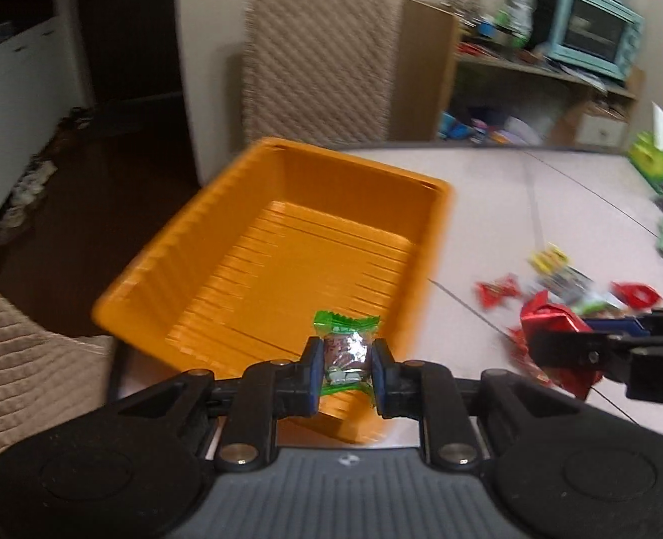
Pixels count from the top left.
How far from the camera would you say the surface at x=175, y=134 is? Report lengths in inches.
79.7 inches.
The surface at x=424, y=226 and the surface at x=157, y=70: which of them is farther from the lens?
The surface at x=157, y=70.
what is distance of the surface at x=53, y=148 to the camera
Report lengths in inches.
72.6 inches.
